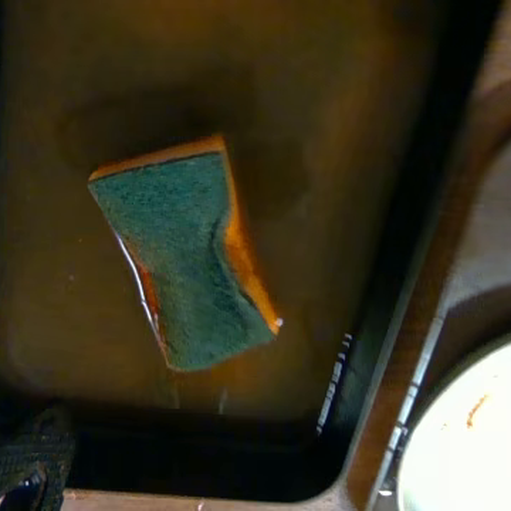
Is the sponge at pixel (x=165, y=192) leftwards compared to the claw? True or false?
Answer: True.
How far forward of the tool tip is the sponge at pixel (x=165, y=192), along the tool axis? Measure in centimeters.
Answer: 10.6cm.
